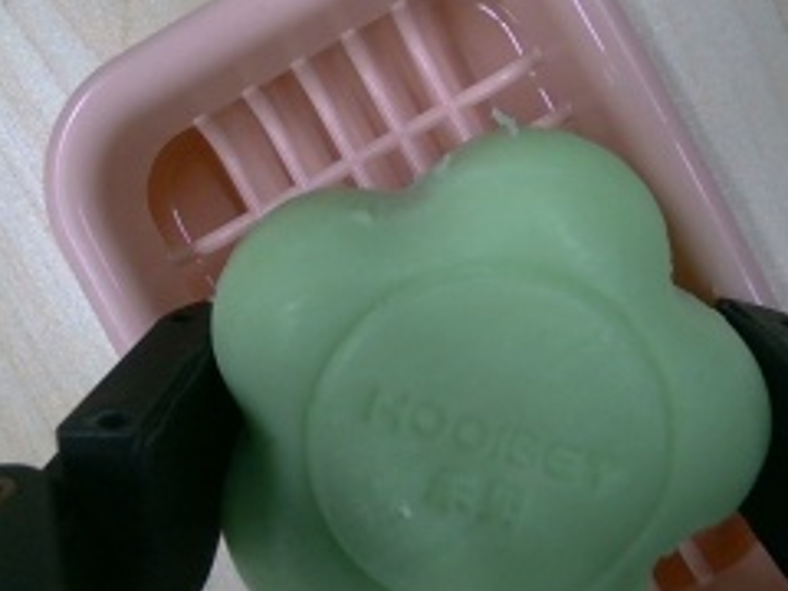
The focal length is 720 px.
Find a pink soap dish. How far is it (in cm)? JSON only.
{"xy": [438, 21], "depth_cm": 11.0}
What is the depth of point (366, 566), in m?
0.065
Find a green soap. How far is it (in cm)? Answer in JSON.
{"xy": [500, 395], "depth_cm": 6.2}
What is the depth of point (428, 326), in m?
0.062
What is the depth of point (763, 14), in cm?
12.5
